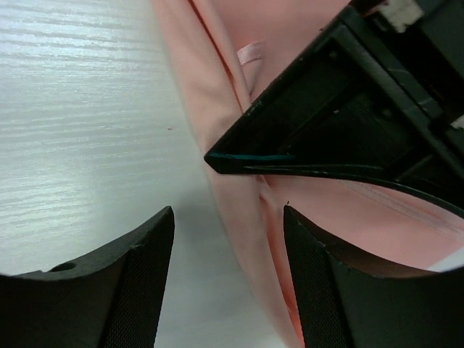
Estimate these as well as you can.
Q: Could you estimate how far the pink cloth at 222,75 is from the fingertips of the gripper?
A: Close to 71 millimeters.
